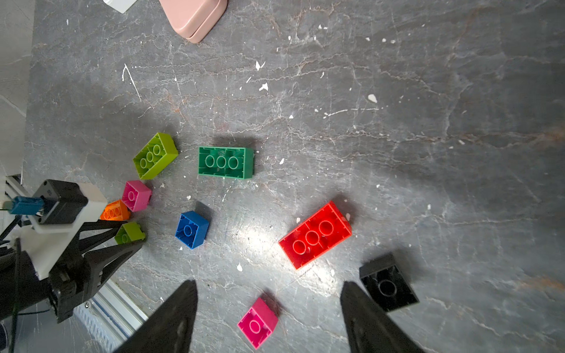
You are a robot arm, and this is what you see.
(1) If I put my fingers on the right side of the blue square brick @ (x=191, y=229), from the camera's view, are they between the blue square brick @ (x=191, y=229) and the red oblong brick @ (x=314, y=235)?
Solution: Yes
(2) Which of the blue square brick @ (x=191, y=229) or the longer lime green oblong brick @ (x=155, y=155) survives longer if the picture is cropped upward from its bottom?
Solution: The longer lime green oblong brick
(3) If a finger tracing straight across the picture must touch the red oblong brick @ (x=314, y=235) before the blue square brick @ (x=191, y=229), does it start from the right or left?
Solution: Right
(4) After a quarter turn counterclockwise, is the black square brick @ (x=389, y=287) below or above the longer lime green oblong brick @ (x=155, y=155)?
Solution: Above
